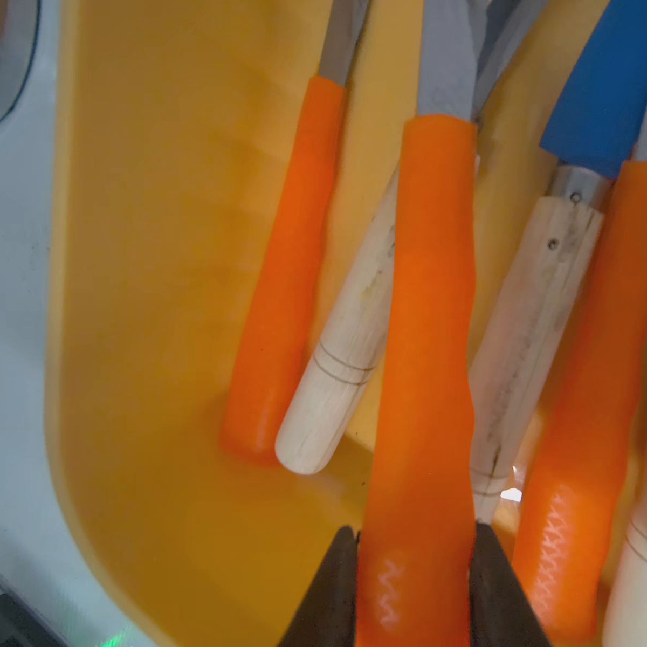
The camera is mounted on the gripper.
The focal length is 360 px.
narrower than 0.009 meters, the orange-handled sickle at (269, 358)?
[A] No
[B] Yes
A
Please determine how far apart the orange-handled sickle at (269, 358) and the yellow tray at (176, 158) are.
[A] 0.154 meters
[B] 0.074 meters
B
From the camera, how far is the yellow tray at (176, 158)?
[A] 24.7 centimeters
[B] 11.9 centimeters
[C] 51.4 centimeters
B
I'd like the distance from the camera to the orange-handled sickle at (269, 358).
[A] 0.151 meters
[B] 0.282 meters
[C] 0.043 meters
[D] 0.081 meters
A
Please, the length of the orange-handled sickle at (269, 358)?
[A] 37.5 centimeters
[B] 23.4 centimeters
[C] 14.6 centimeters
C
